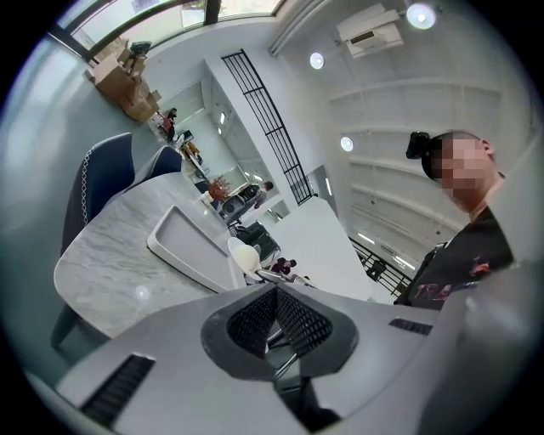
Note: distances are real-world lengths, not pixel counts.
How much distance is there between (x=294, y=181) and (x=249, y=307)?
16.976ft

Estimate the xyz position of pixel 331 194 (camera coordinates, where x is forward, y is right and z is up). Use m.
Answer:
(5.915, 2.801, 1.167)

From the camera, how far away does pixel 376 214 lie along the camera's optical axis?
4957 millimetres

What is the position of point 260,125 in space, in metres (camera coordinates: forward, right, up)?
(3.624, -0.426, 3.044)

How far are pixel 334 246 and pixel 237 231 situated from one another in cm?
258.9

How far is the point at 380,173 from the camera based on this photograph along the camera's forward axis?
154.74 inches

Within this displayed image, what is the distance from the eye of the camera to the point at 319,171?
5.289 metres

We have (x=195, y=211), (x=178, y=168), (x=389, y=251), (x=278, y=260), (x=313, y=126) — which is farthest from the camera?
(x=389, y=251)

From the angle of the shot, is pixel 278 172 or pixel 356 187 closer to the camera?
pixel 278 172

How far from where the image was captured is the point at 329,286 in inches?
95.94

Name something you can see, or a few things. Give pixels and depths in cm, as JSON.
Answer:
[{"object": "plate", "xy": [243, 254], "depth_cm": 36.0}, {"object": "tray", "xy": [184, 247], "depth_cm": 37.0}]

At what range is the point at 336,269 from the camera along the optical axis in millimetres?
2647

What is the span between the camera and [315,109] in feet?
12.517

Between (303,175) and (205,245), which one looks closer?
(205,245)

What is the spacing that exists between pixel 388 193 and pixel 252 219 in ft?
17.688

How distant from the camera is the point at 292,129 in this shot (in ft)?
13.119

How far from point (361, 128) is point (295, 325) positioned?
18.682 feet

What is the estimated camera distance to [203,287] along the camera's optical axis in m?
0.345
